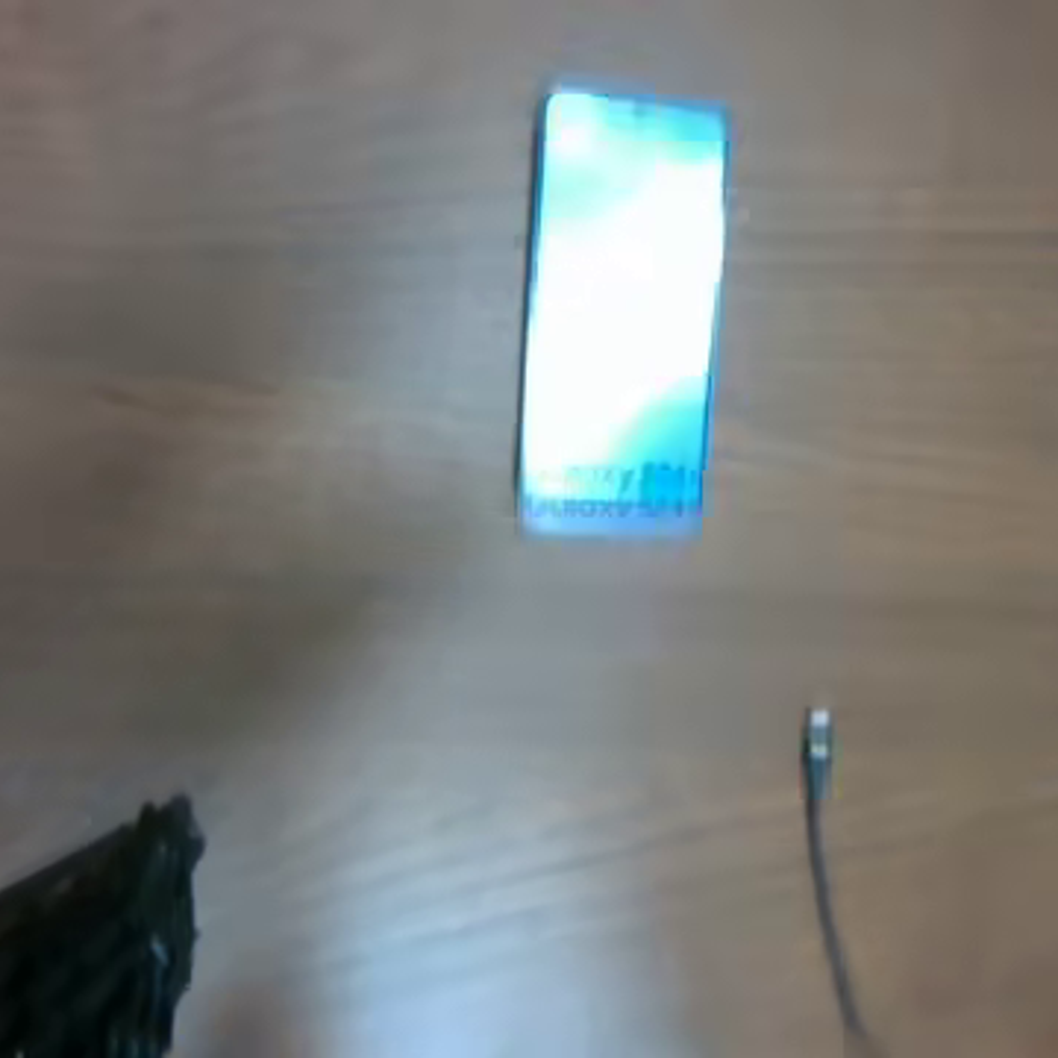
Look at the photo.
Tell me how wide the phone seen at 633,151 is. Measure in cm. Just about 7.5 cm.
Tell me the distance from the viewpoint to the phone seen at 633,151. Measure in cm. Its depth is about 36.6 cm.
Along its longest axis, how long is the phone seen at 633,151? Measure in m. Around 0.171 m long.
